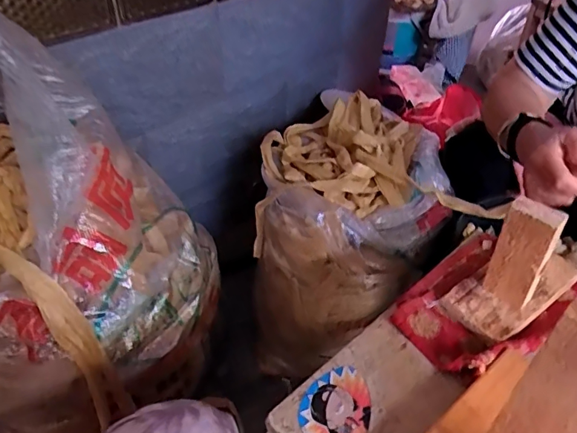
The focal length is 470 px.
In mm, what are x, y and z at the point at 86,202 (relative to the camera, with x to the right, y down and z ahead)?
(-230, -16, 535)

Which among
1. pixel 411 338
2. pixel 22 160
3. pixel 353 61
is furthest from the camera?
pixel 353 61

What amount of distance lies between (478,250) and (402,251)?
0.169 meters

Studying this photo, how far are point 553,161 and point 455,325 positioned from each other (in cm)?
20.2

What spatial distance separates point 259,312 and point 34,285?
52.9cm

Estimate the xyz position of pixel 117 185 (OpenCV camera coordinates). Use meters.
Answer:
(-0.211, -0.038, 0.576)

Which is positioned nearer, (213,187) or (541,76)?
(541,76)

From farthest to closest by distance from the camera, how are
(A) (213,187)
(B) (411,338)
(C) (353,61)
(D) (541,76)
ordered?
(C) (353,61), (A) (213,187), (D) (541,76), (B) (411,338)

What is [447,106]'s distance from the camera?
1.300 meters

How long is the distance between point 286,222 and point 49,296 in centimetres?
35.0

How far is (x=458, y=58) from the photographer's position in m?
1.670

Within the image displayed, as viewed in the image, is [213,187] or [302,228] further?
[213,187]

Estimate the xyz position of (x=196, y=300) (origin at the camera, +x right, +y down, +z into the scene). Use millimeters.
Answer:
(-136, 125, 694)

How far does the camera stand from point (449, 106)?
1304 mm

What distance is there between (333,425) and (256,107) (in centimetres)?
78.3

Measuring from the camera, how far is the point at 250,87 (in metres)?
0.984

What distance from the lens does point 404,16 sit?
1723 millimetres

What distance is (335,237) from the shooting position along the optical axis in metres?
0.694

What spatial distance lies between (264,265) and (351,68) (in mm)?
642

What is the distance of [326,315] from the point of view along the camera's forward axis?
744 millimetres

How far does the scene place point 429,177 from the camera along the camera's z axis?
2.439 ft

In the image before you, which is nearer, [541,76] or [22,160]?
[22,160]

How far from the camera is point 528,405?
0.272 meters
